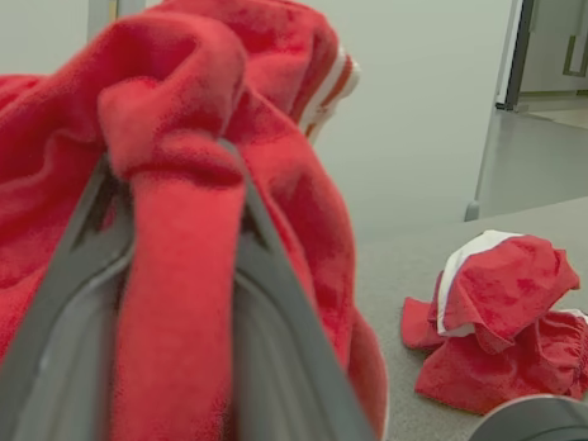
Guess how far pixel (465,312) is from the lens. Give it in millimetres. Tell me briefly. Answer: Pixel (465,312) sits 514 millimetres from the camera.
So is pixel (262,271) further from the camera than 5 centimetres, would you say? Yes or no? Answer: Yes
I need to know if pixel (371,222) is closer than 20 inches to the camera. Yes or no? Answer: No
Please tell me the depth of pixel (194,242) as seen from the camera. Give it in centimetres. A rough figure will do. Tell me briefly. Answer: The camera is separated from pixel (194,242) by 7 centimetres.
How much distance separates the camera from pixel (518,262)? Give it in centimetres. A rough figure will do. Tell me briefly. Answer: Measured from the camera, pixel (518,262) is 54 centimetres away.
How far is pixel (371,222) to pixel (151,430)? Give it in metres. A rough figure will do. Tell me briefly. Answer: Pixel (371,222) and pixel (151,430) sit about 1.26 metres from each other.
